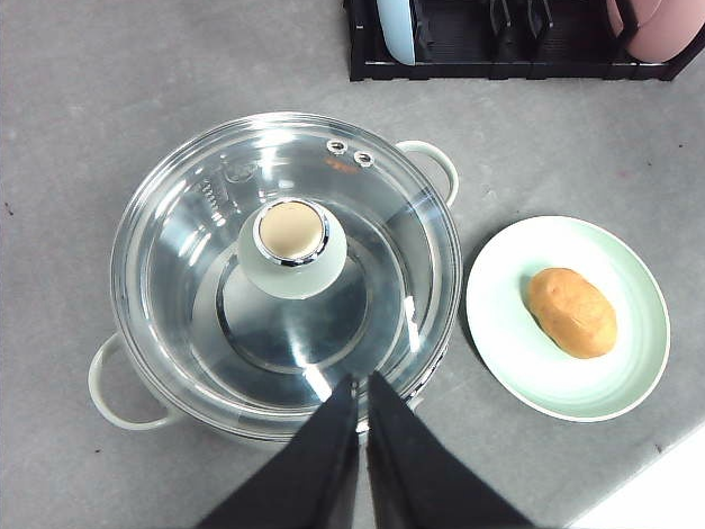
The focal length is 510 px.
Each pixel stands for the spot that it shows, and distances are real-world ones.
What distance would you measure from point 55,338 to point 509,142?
507mm

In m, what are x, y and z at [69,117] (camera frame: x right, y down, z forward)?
(-0.299, -0.155, 0.553)

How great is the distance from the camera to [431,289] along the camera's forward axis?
382 mm

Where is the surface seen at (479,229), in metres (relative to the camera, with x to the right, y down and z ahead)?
(0.137, -0.038, 0.545)

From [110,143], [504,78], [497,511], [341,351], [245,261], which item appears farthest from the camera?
[504,78]

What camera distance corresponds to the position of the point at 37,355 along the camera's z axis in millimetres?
468

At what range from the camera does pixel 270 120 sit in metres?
0.394

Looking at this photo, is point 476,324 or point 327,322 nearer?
point 327,322

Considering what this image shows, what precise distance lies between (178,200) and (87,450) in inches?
9.14

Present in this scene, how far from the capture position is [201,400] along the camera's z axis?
0.330m

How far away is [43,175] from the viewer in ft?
1.732

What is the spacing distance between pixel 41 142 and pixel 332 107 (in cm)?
30.6

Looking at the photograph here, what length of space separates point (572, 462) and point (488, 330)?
0.459ft

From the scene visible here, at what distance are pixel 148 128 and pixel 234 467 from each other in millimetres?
357

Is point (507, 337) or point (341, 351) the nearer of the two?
point (341, 351)

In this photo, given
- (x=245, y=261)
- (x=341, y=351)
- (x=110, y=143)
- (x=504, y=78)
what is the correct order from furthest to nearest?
(x=504, y=78)
(x=110, y=143)
(x=341, y=351)
(x=245, y=261)

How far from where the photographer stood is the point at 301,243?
310mm

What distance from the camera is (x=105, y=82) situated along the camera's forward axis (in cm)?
57.1

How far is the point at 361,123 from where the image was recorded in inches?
22.82

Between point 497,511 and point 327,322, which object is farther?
point 327,322

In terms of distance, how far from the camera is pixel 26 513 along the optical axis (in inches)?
16.70

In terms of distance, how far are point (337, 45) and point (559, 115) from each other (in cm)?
27.7

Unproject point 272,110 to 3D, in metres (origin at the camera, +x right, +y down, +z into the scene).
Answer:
(-0.089, -0.172, 0.576)
